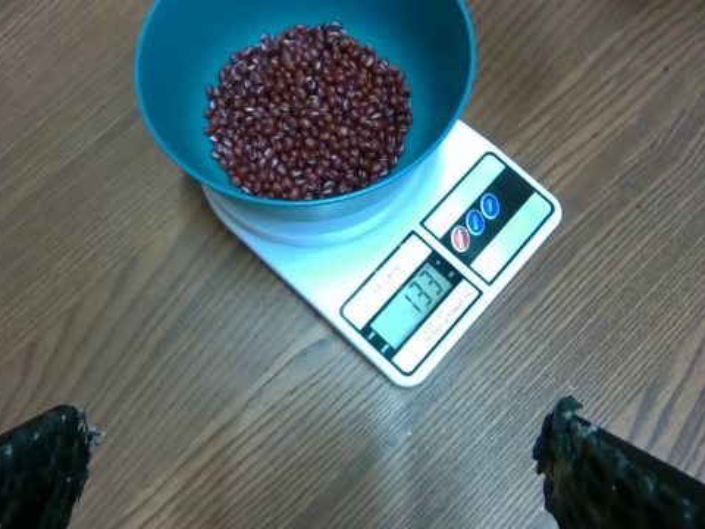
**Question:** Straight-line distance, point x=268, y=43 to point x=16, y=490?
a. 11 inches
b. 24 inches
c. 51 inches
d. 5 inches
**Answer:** a

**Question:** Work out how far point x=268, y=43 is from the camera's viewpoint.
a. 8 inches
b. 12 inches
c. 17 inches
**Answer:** b

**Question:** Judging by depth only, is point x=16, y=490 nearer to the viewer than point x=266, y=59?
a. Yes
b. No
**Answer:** a

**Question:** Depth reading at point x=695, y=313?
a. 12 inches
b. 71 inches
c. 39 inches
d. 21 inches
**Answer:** a

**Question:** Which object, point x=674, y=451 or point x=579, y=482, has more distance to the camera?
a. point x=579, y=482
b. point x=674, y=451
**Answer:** b

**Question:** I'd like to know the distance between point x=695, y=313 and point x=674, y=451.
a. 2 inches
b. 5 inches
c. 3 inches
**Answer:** c

